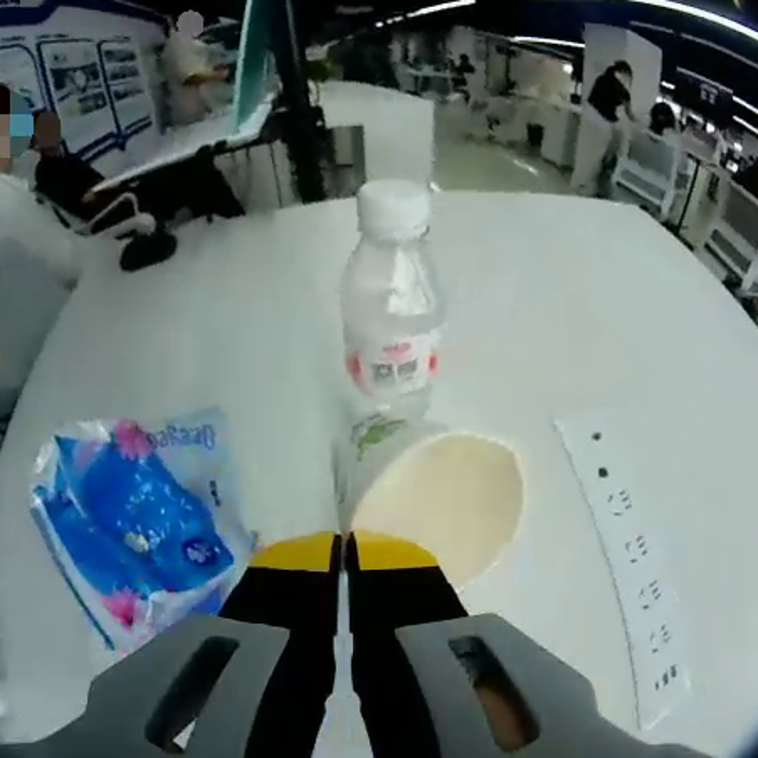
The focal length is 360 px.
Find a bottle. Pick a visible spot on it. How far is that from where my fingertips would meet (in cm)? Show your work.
Where the fingertips would meet: at (365, 516), depth ≈ 12.8 cm
Bottle: at (392, 296), depth ≈ 16.2 cm
Forward = object depth − fingertip depth = 16.2 − 12.8 = 3.4 cm
Right of the fingertips ≈ 1.5 cm
Down from the fingertips ≈ -9.0 cm
Distance = √(forward² + right² + down²) = √(3.4² + 1.5² + (-9.0)²) = 9.7 cm
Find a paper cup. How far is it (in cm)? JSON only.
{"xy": [426, 483], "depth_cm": 11.3}
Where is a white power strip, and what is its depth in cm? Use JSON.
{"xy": [602, 461], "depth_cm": 22.4}
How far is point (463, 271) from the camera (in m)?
0.39
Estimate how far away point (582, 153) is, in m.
2.20
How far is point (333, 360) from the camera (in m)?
0.31
